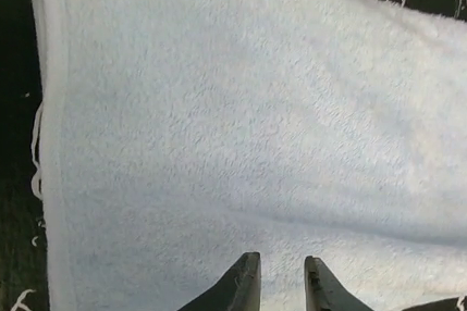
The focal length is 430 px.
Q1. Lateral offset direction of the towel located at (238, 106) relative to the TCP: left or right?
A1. Left.

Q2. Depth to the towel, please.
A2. 189mm.

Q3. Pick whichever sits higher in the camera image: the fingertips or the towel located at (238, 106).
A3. The towel located at (238, 106).

